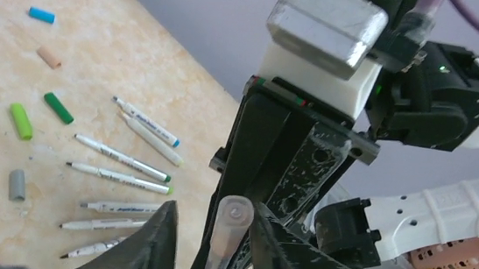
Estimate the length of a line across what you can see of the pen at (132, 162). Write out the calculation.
Real span: about 12.8 cm
Edges: (74, 135), (169, 180)
Span in pixels = sqrt((169 - 74)^2 + (180 - 135)^2) = 105 px
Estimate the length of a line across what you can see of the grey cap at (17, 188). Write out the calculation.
Real span: about 3.1 cm
Edges: (17, 169), (17, 201)
Span in pixels = 201 - 169 = 32 px
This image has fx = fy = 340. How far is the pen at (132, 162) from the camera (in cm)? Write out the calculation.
Depth = focal length * real span / span in pixels = 340 * 12.8 / 105 = 41.4 cm
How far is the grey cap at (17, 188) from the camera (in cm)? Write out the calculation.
Depth = focal length * real span / span in pixels = 340 * 3.1 / 32 = 32.9 cm
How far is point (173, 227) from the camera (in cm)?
12.7
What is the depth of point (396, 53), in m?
0.13
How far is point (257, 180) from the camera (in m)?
0.19
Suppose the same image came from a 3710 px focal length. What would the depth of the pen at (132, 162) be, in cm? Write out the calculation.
Depth = focal length * real span / span in pixels = 3710 * 12.8 / 105 = 452.3 cm
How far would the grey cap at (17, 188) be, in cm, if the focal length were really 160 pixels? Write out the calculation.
Depth = focal length * real span / span in pixels = 160 * 3.1 / 32 = 15.5 cm
